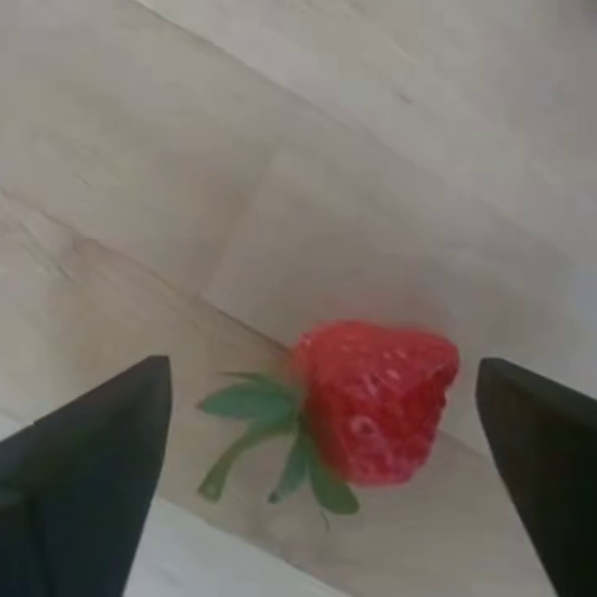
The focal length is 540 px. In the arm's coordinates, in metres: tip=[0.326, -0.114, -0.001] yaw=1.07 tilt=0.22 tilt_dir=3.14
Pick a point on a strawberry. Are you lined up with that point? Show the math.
Strawberry: pixel (373, 398)
Going straight down, the gripper lands at: (336, 392)
Gap right in the picture: about 0.008 m
Gap up in the picture: about 0.002 m
Picture right, in the arm's axes = (cos(yaw), sin(yaw)) = (cos(1.07), sin(1.07)) = (0.480, 0.877)
Picture up, in the arm's axes = (-sin(yaw), cos(yaw)) = (-0.877, 0.480)
Move = gap right * picture right + gap up * picture up = 0.008 * (0.480, 0.877) + 0.002 * (-0.877, 0.480) = (0.002, 0.008) m
Goal = tip + move = (0.326, -0.114) + (0.002, 0.008) = (0.328, -0.106) m
Distance to move = sqrt(0.002^2 + 0.008^2) = 0.008 m
Lined up (within 0.02 m)? 0.008 < 0.02, so yes
